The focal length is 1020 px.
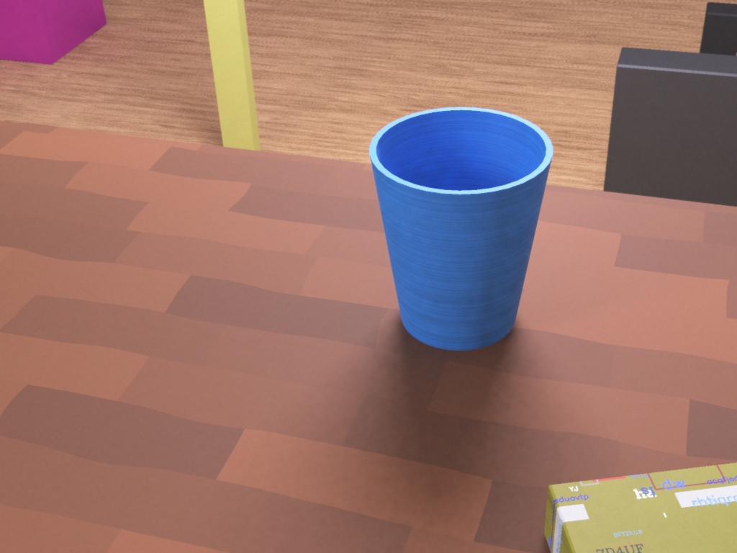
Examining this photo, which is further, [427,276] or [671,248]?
[671,248]

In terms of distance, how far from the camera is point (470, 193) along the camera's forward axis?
0.44 m

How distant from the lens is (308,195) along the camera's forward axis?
63.0 centimetres

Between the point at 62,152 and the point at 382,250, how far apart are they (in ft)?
0.83

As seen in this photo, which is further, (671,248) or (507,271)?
(671,248)

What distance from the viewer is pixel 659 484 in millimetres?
387

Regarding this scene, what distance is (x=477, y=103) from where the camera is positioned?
2.84 meters

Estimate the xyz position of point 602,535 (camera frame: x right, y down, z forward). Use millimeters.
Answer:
(84, 93, 368)

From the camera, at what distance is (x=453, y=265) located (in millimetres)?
464

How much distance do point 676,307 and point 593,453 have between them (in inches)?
4.67

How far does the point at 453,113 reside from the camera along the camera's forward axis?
50.3cm

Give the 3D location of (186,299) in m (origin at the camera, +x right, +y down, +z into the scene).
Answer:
(-0.097, 0.012, 0.546)

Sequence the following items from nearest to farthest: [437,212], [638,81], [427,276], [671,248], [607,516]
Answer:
[607,516], [437,212], [427,276], [671,248], [638,81]

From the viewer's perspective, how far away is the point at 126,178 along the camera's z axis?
0.66 metres

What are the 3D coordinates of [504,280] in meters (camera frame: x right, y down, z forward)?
(0.064, 0.002, 0.478)

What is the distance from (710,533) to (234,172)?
39.2 centimetres

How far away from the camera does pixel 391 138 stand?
492 millimetres

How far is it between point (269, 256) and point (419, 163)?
114 millimetres

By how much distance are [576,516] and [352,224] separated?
269 mm

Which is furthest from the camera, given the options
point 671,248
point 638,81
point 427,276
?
point 638,81

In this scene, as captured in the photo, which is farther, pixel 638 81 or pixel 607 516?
pixel 638 81

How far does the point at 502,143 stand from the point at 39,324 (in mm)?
256

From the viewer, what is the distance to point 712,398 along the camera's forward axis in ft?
1.53
